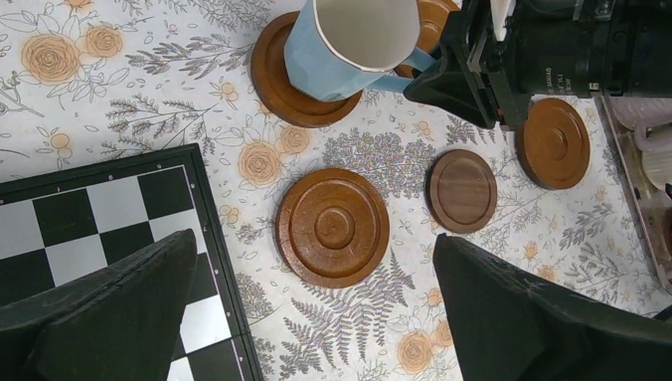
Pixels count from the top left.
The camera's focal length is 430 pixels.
> I'm trying to figure out how much farther back the spot at <121, 153> is than the spot at <460, 41>. Any idea (millimeters)?
85 mm
> I'm trying to figure out how much farther back the spot at <566, 229> is than the spot at <151, 109>. Any idea (millimeters)?
168 mm
> In this picture, how far from the camera is the spot at <192, 112> (millimeters)?
361 mm
> What's the depth of the spot at <265, 231> in this frame (millimeters)?
376 mm
> I'd like to know the distance between the spot at <566, 229> and the spot at <347, 7>. Answer in millimeters.
374 mm
> does the spot at <347, 7> exceed 420 mm in distance from the camera
no
